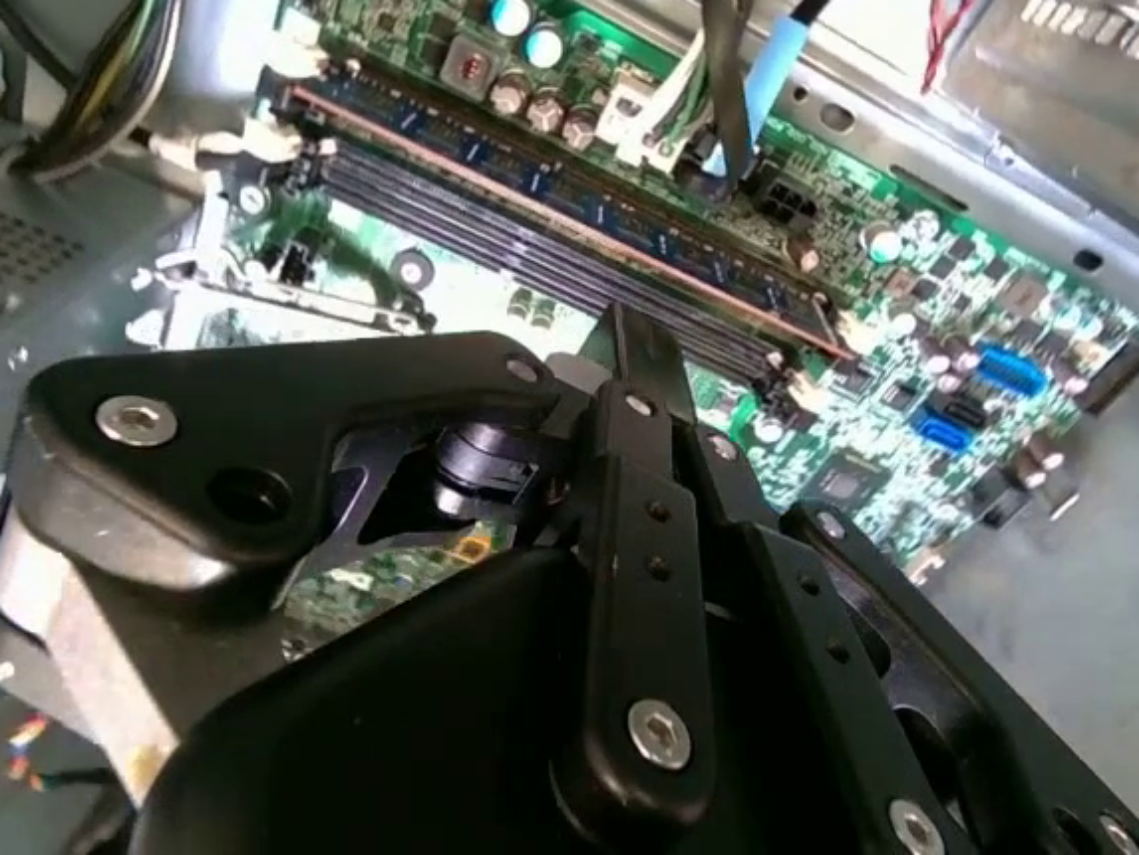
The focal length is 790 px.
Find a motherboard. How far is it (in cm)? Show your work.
Position in the image: (901, 368)
Edge pixels: (290, 73), (1066, 467)
Size in the image = sqrt((1066 - 290)^2 + (467 - 73)^2) = 870 px
Actual size: about 23.6 cm
Depth = focal length * actual size / size in the image = 790 * 23.6 / 870 = 21.4 cm
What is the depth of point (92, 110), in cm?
18.6
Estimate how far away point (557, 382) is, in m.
0.12
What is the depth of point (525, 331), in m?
0.21
